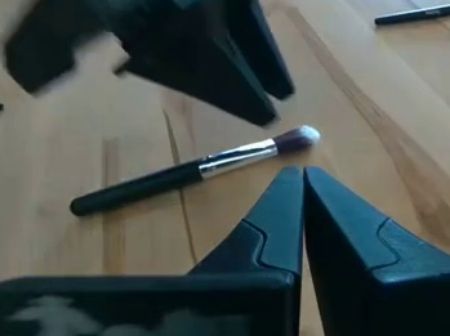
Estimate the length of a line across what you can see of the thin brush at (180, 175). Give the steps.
Actual span ≈ 14.9 cm
Endpoints: (71, 210), (318, 132)
Span in pixels = √((318 − 71)² + (210 − 132)²) = 259 px
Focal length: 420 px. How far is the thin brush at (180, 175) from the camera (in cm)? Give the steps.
Distance from the camera = focal length × actual span ÷ span in pixels = 420 × 14.9 ÷ 259 = 24.2 cm
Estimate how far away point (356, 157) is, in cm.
24.8
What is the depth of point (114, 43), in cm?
37.3
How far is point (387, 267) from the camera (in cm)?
6.0
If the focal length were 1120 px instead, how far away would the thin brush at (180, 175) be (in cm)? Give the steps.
Distance from the camera = focal length × actual span ÷ span in pixels = 1120 × 14.9 ÷ 259 = 64.4 cm
